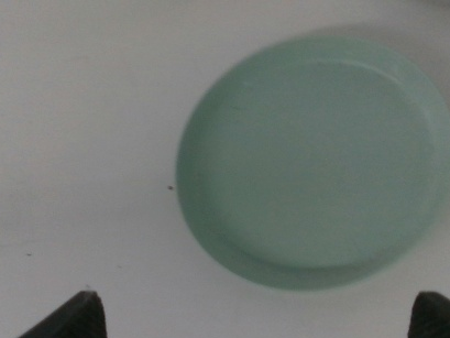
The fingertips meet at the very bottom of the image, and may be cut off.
Which way to the green bowl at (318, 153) from the tool tip, left or right?
Answer: Right.
if the hand moves 40 cm straight ahead, does it still fall short of the green bowl
Answer: No.
